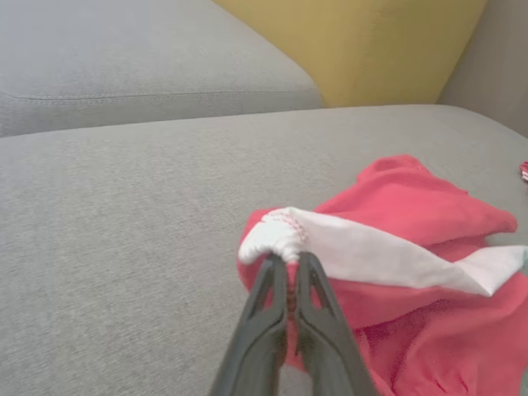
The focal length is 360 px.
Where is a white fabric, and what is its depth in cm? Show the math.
Location: (366, 255)
Endpoints: (384, 284), (392, 234)
Size in the image = sqrt((392 - 384)^2 + (284 - 234)^2) = 51 px
Actual size ≈ 1.9 cm
Distance = focal length * actual size / size in the image = 360 * 1.9 / 51 = 13.4 cm
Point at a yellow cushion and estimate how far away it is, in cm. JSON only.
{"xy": [369, 13], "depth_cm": 64.2}
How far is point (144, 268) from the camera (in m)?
0.231
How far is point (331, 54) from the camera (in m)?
0.723
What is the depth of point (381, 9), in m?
0.631
